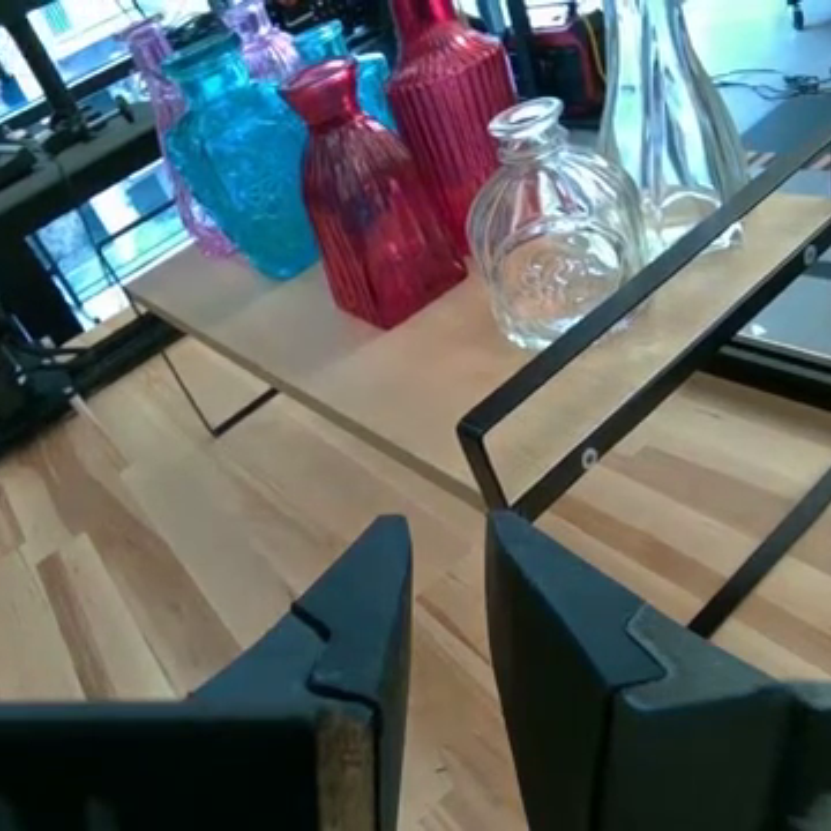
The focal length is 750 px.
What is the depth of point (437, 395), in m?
0.29
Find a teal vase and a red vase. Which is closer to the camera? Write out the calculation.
Teal vase: pixel (234, 141), depth ~ 39.4 cm
Red vase: pixel (393, 261), depth ~ 34.0 cm
Compare the depths: 34.0 < 39.4
Answer: red vase
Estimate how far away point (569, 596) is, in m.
0.08
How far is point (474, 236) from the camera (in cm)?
29.5
